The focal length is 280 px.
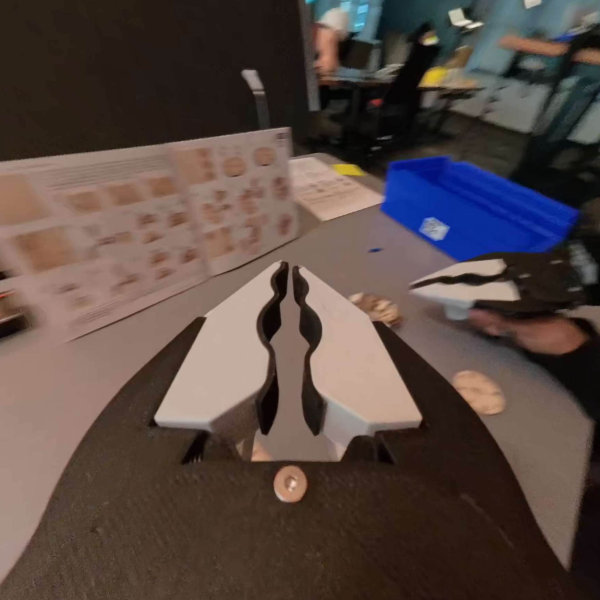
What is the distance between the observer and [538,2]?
14.318 feet

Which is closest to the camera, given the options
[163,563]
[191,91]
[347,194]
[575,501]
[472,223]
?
[163,563]

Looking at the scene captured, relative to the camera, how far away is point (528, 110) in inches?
186.58

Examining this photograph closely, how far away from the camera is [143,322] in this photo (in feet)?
1.064

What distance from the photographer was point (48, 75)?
241mm

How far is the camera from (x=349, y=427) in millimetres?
68

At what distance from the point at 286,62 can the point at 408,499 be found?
51.1 cm

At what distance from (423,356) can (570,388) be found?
7.06 inches

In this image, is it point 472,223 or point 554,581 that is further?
point 472,223

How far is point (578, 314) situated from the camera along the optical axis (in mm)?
461

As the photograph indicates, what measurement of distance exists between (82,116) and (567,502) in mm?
584

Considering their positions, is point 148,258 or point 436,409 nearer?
point 436,409

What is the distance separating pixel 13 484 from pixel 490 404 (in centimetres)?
44.6

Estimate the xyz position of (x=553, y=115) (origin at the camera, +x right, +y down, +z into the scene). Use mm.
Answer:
(1161, -845, 1275)

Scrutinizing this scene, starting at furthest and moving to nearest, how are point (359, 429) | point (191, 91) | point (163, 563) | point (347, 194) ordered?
point (347, 194), point (191, 91), point (359, 429), point (163, 563)

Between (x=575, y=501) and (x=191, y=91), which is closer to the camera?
(x=575, y=501)

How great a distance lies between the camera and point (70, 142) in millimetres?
262

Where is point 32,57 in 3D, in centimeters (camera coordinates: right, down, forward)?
(-23.1, -21.0, 23.2)

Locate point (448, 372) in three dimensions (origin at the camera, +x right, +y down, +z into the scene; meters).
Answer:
(0.181, 0.089, 0.343)

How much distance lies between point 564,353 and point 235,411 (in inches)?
16.47

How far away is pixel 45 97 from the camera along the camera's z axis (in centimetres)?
24.3

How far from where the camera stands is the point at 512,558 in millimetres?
43

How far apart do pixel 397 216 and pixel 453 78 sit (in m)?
4.108
